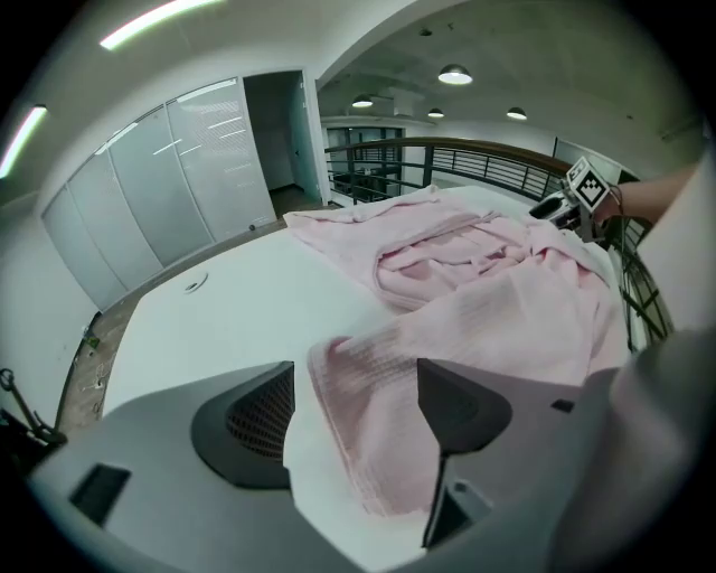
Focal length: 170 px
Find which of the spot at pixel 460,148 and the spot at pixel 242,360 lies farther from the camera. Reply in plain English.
Of the spot at pixel 460,148 and the spot at pixel 242,360, the more remote from the camera is the spot at pixel 460,148.
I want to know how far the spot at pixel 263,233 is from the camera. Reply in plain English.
The spot at pixel 263,233 appears at a camera distance of 236.6 cm.
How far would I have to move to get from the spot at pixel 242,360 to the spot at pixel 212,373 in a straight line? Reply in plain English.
A string stretched from the spot at pixel 242,360 to the spot at pixel 212,373 would measure 4.9 cm.
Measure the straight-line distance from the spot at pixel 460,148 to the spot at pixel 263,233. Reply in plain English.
In the real scene, the spot at pixel 460,148 and the spot at pixel 263,233 are separated by 263.4 cm, point to point.
